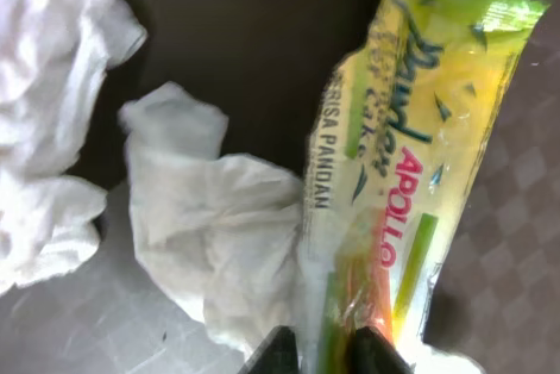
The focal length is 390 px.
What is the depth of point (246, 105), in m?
0.104
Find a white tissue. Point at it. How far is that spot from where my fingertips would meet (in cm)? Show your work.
Where the fingertips would meet: at (317, 346), depth ≈ 9.5 cm
White tissue: at (216, 210), depth ≈ 10.2 cm
Ahead = object depth − fingertip depth = 10.2 − 9.5 = 0.7 cm
Right of the fingertips ≈ -2.7 cm
Down from the fingertips ≈ -3.3 cm
Straight-line distance = √(ahead² + right² + down²) = √(0.7² + (-2.7)² + (-3.3)²) = 4.3 cm
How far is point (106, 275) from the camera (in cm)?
10.4
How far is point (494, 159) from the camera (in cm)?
13.2
